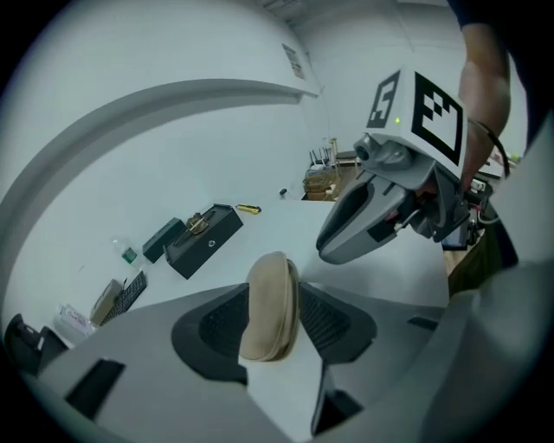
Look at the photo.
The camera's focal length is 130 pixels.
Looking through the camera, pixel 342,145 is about 2.15 m away.
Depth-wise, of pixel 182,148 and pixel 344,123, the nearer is pixel 182,148.
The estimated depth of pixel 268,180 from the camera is 1.24 m.
